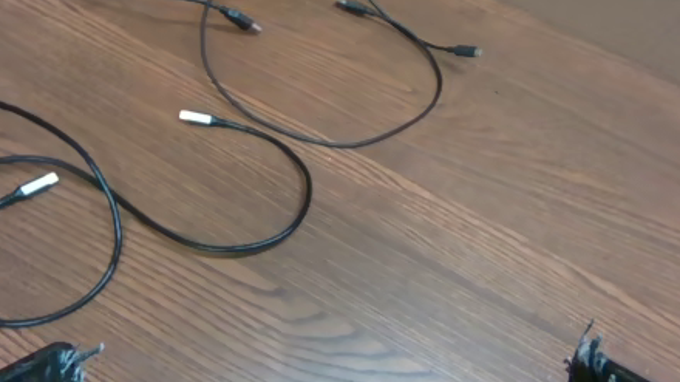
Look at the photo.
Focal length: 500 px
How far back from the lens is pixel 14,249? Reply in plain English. I'd estimate 369 millimetres.
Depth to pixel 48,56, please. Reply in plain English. The camera is 478 millimetres from pixel 48,56.
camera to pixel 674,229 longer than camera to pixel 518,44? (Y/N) N
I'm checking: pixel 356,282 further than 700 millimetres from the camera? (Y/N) N
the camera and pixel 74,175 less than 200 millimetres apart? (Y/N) N
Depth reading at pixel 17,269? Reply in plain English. Depth: 361 millimetres.
